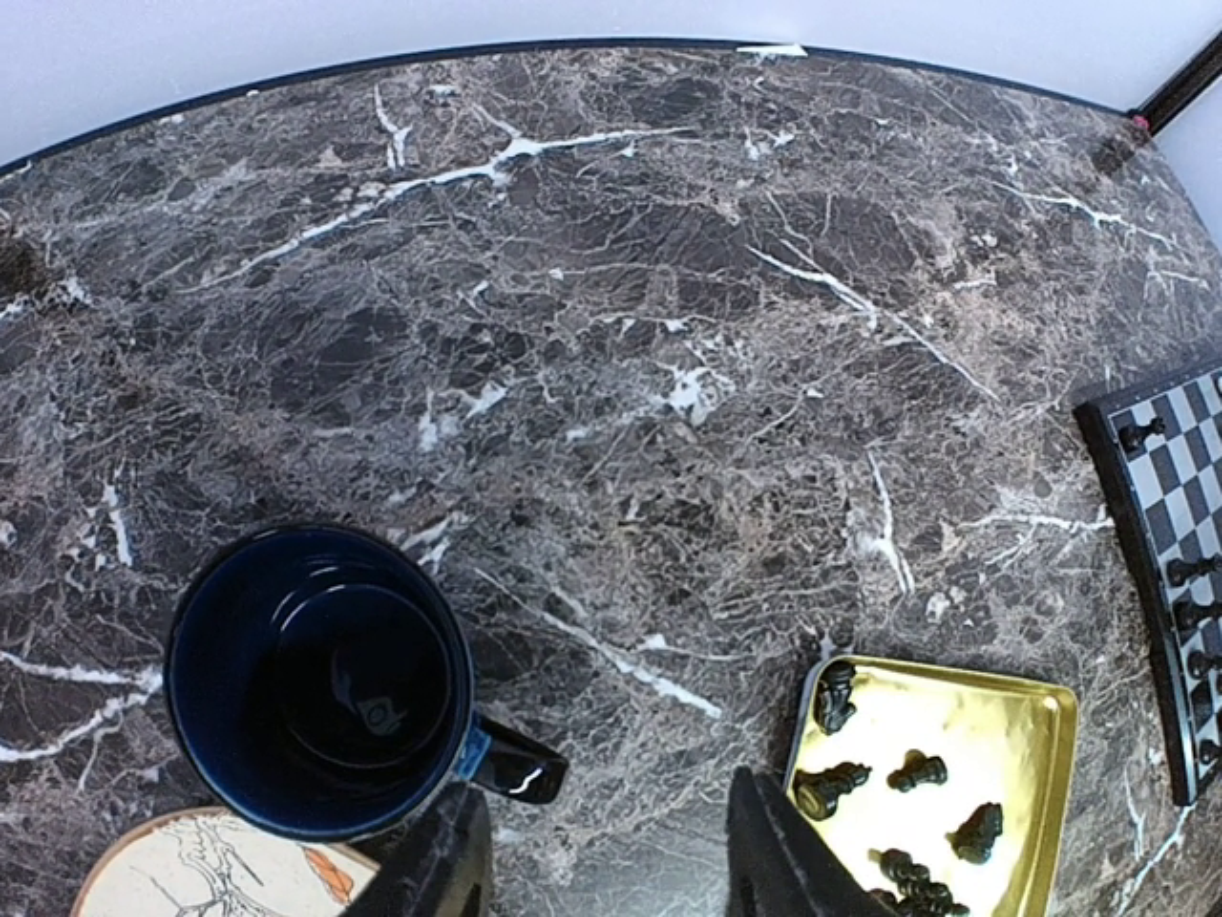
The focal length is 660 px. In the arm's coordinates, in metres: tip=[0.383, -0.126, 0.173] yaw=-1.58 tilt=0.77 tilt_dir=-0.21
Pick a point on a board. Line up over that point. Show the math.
Board: at (1165, 482)
Going straight down, the gripper lands at: (549, 751)
Gap right in the picture ≈ 0.407 m
Gap up in the picture ≈ 0.108 m
Picture right, in the arm's axes = (cos(yaw), sin(yaw)) = (cos(-1.58), sin(-1.58)) = (-0.009, -1.000)
Picture up, in the arm's axes = (-sin(yaw), cos(yaw)) = (1.000, -0.009)
Move = gap right × picture right + gap up × picture up = 0.407 × (-0.009, -1.000) + 0.108 × (1.000, -0.009) = (0.104, -0.408) m
Target = tip + move = (0.383, -0.126) + (0.104, -0.408) = (0.487, -0.534) m
Length of the move = √(0.104² + (-0.408)²) = 0.421 m
Lined up to begin with (within 0.02 m)? 0.421 ≥ 0.02, so no
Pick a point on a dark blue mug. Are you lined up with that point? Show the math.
Dark blue mug: at (319, 673)
Going straight down, the gripper lands at: (549, 751)
Gap right in the picture ≈ -0.083 m
Gap up in the picture ≈ 0.019 m
Picture right, in the arm's axes = (cos(yaw), sin(yaw)) = (cos(-1.58), sin(-1.58)) = (-0.009, -1.000)
Picture up, in the arm's axes = (-sin(yaw), cos(yaw)) = (1.000, -0.009)
Move = gap right × picture right + gap up × picture up = -0.083 × (-0.009, -1.000) + 0.019 × (1.000, -0.009) = (0.020, 0.083) m
Target = tip + move = (0.383, -0.126) + (0.020, 0.083) = (0.403, -0.043) m
Length of the move = √(0.020² + 0.083²) = 0.085 m
Lined up (within 0.02 m)? 0.085 ≥ 0.02, so no
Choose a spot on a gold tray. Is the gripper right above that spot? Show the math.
Gold tray: at (1003, 734)
Going straight down, the gripper lands at: (549, 751)
Gap right in the picture ≈ 0.235 m
Gap up in the picture ≈ -0.025 m (measured parallel to the ground, though from here the point appears above the landing spot)
Picture right, in the arm's axes = (cos(yaw), sin(yaw)) = (cos(-1.58), sin(-1.58)) = (-0.009, -1.000)
Picture up, in the arm's axes = (-sin(yaw), cos(yaw)) = (1.000, -0.009)
Move = gap right × picture right + gap up × picture up = 0.235 × (-0.009, -1.000) + (-0.025) × (1.000, -0.009) = (-0.027, -0.235) m
Target = tip + move = (0.383, -0.126) + (-0.027, -0.235) = (0.356, -0.361) m
Length of the move = √((-0.027)² + (-0.235)²) = 0.237 m
Lined up (within 0.02 m)? 0.237 ≥ 0.02, so no
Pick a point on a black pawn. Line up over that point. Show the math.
Black pawn: at (1135, 434)
Going straight down, the gripper lands at: (549, 751)
Gap right in the picture ≈ 0.369 m
Gap up in the picture ≈ 0.136 m
Picture right, in the arm's axes = (cos(yaw), sin(yaw)) = (cos(-1.58), sin(-1.58)) = (-0.009, -1.000)
Picture up, in the arm's axes = (-sin(yaw), cos(yaw)) = (1.000, -0.009)
Move = gap right × picture right + gap up × picture up = 0.369 × (-0.009, -1.000) + 0.136 × (1.000, -0.009) = (0.133, -0.370) m
Target = tip + move = (0.383, -0.126) + (0.133, -0.370) = (0.516, -0.496) m
Length of the move = √(0.133² + (-0.370)²) = 0.393 m
Lined up to begin with (within 0.02 m)? 0.393 ≥ 0.02, so no
